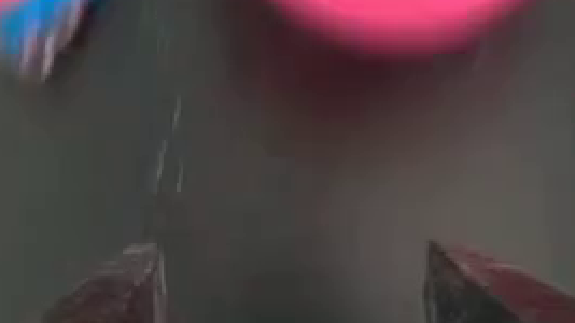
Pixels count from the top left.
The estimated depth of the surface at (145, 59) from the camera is twenty-four centimetres.
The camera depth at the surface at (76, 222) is twenty-three centimetres.
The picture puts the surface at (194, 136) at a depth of twenty-three centimetres.
